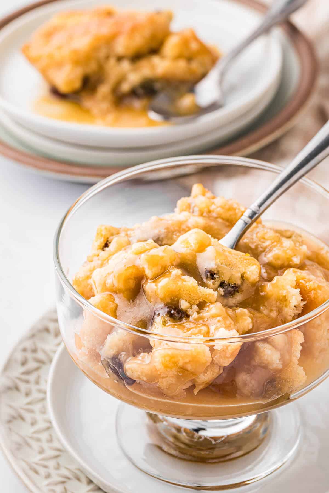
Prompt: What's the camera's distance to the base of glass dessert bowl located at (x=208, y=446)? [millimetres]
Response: About 340 mm from the camera.

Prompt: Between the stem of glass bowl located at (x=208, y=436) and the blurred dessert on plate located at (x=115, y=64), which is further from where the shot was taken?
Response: The blurred dessert on plate is more distant.

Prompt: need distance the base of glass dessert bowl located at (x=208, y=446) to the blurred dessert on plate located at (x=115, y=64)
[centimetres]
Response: That's roughly 24.1 cm.

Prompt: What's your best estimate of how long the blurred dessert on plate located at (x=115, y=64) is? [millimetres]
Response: Roughly 101 mm at its longest.

